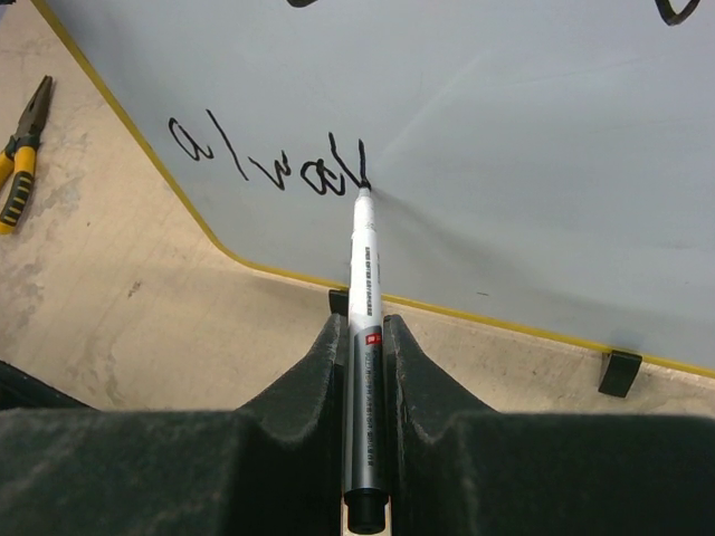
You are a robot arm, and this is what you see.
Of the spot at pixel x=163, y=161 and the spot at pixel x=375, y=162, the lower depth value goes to the spot at pixel x=375, y=162.
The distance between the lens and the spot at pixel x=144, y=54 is 194 mm.
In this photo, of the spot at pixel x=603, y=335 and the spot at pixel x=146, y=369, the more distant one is the spot at pixel x=146, y=369.
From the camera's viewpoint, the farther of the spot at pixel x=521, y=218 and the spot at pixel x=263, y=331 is the spot at pixel x=263, y=331.
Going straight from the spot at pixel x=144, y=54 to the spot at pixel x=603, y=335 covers 234 mm.
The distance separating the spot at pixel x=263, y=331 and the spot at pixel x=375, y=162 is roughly 173 mm.
